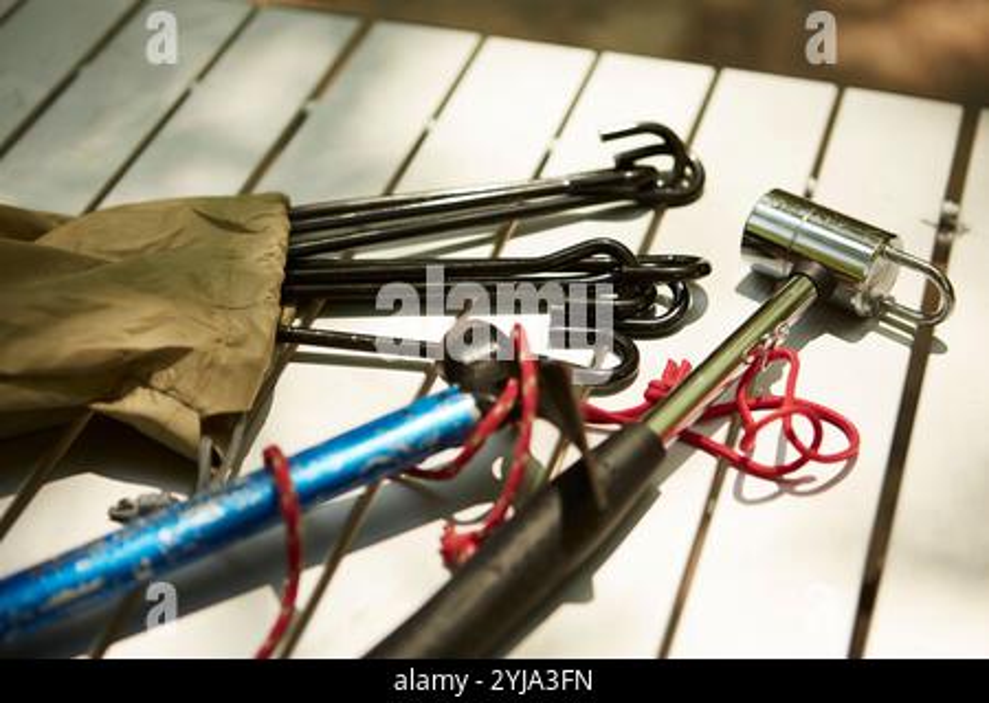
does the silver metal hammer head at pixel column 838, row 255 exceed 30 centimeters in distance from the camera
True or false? true
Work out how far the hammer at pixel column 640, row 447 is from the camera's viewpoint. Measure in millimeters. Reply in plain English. Looking through the camera, the hammer at pixel column 640, row 447 is about 621 millimeters away.
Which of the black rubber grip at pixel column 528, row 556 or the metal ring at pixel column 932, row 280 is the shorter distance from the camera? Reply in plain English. Between the black rubber grip at pixel column 528, row 556 and the metal ring at pixel column 932, row 280, the one closer to the camera is the black rubber grip.
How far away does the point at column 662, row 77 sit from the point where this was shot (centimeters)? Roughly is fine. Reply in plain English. From the viewpoint of this photo, the point at column 662, row 77 is 86 centimeters away.
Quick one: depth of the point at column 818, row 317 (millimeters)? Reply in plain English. Measured from the camera, the point at column 818, row 317 is 724 millimeters away.
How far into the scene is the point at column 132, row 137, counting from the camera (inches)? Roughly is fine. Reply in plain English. In camera coordinates, the point at column 132, row 137 has a depth of 33 inches.
